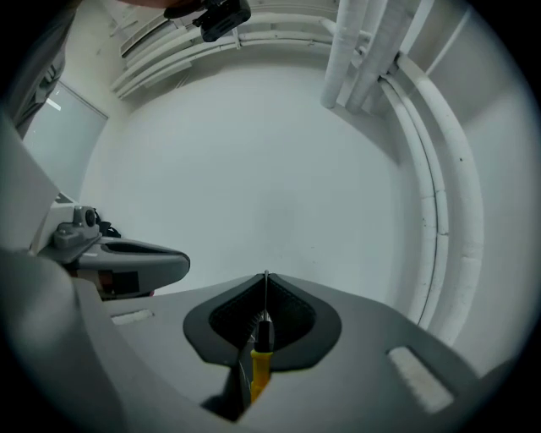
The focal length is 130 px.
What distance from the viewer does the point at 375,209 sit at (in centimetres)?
59.4

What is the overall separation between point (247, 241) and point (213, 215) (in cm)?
23.4

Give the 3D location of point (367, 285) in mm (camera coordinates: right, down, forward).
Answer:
(535, 393, 544)

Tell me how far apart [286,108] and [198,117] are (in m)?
0.672

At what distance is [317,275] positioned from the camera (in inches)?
22.77

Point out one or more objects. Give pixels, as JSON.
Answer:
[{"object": "screwdriver", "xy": [260, 356]}]

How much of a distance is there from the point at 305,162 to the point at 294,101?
0.532 m

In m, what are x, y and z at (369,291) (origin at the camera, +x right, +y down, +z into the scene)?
(0.558, 0.433, 0.537)

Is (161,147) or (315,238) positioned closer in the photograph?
(315,238)

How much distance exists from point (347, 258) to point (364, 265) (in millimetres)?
116

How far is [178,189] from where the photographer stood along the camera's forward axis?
700 millimetres

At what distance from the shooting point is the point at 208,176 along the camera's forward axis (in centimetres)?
69.2

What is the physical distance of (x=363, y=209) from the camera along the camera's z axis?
1.969 feet

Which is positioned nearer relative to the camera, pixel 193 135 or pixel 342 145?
pixel 342 145

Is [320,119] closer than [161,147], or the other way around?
[320,119]

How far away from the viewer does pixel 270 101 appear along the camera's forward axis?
29.20 inches

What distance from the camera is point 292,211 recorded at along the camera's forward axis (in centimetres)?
62.9

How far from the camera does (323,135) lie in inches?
26.56
